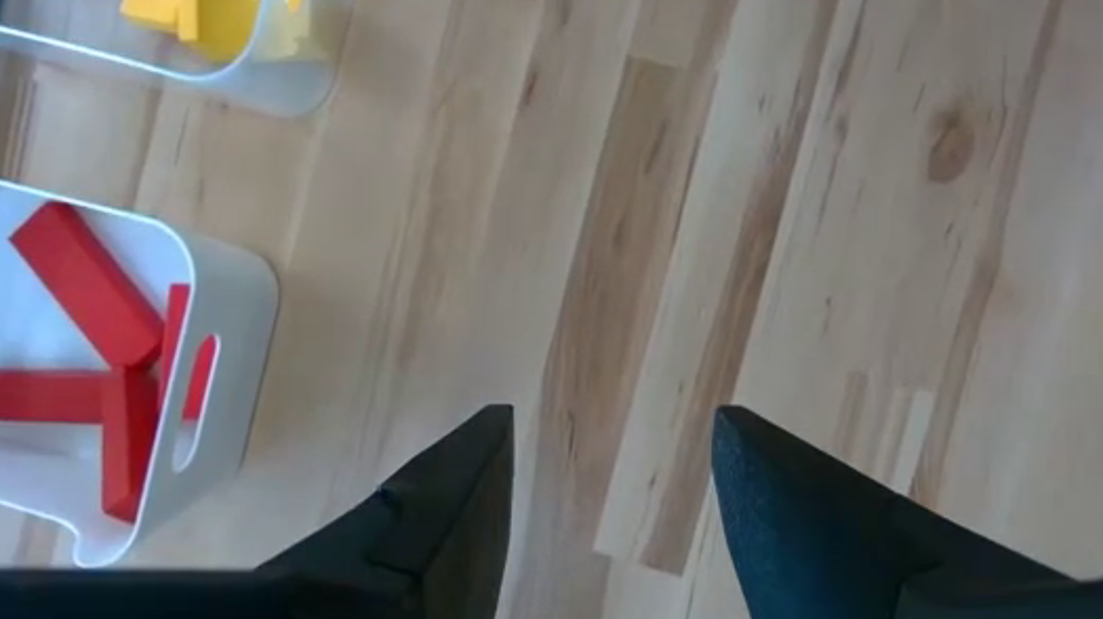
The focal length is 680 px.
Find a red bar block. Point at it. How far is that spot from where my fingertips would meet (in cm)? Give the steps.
Where the fingertips would meet: at (625, 441), depth: about 11.0 cm
Red bar block: at (55, 241), depth: about 32.8 cm
Ahead = object depth - fingertip depth = 32.8 - 11.0 = 21.8 cm
Right of the fingertips: about -25.7 cm
Down from the fingertips: about -5.9 cm
Total distance = sqrt(ahead^2 + right^2 + down^2) = sqrt(21.8^2 + (-25.7)^2 + (-5.9)^2) = 34.2 cm
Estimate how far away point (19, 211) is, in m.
0.343
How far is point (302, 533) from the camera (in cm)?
33.9
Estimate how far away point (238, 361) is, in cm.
30.8
